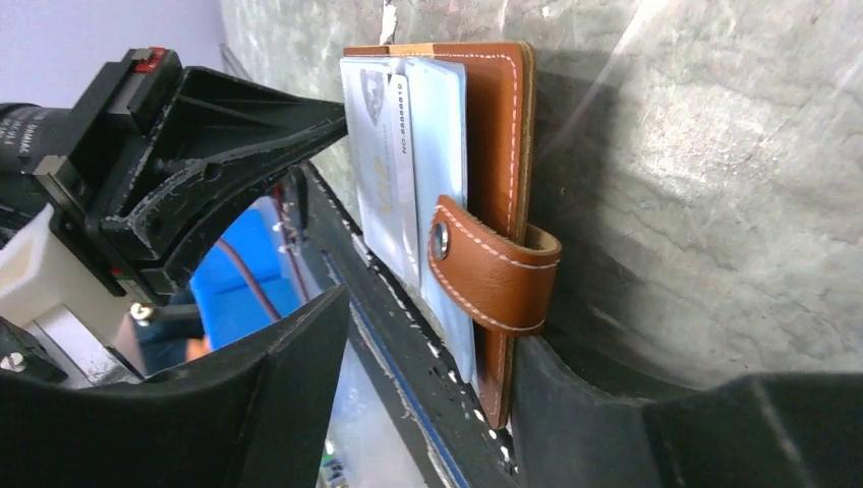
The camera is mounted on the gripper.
How long is a straight line from the fingertips to the brown leather card holder at <493, 254>? 6.2 cm
